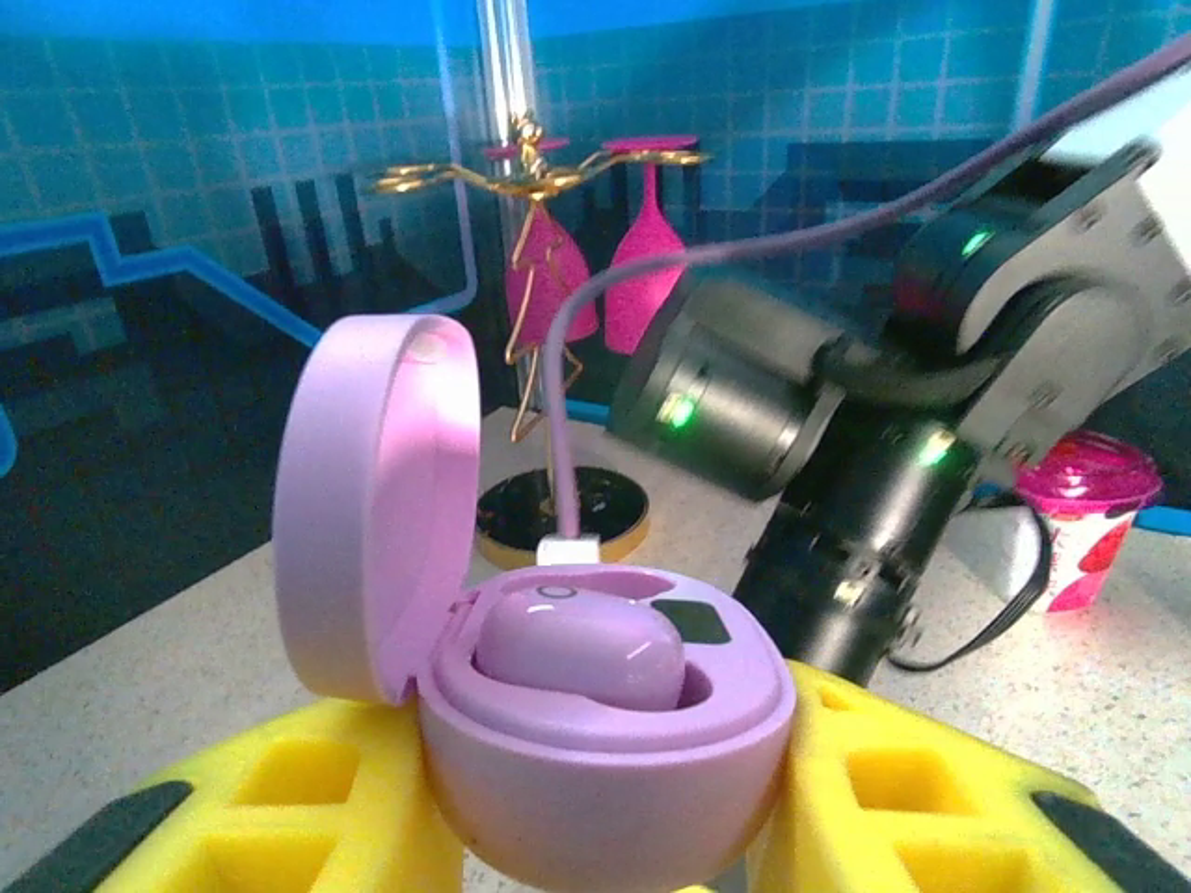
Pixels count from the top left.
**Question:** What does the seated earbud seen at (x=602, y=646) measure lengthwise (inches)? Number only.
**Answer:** 0.8

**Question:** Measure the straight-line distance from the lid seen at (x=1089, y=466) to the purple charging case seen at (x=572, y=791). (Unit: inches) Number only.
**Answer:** 19.9

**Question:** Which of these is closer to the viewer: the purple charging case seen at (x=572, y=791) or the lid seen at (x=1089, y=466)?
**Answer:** purple charging case

